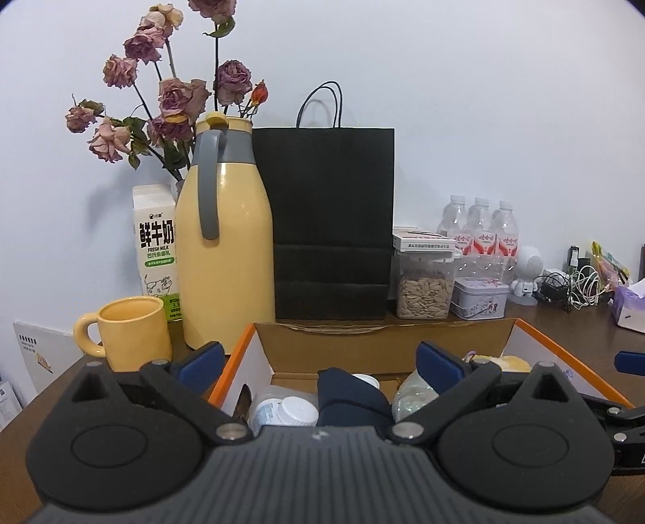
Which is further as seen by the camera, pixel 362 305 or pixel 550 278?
pixel 550 278

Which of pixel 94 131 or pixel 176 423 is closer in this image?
pixel 176 423

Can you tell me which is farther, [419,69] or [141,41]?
[419,69]

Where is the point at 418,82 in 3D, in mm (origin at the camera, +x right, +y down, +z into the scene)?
(211, -403, 535)

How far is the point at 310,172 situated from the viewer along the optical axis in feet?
1.581

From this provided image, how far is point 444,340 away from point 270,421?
0.756 ft

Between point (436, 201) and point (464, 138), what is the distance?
0.539ft

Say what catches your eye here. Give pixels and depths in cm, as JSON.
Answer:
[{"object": "white bottle", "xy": [288, 411], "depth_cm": 19.1}, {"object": "dark blue pouch", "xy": [347, 397], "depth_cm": 20.3}, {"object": "open orange-edged cardboard box", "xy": [383, 351], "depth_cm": 33.0}, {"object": "yellow jug", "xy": [222, 250], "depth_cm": 34.9}, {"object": "yellow mug", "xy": [129, 333], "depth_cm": 29.2}]

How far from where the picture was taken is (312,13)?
492mm

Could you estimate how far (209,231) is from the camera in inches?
12.79

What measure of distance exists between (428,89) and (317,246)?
0.427 meters

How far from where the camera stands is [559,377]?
70mm

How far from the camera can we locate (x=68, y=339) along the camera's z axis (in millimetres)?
655

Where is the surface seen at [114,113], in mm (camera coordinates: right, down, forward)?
(-499, -377, 530)

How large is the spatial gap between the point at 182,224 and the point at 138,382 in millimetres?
308

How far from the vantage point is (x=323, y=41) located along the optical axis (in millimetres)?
511

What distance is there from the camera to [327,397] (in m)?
0.204

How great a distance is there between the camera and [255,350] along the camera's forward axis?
11.81 inches
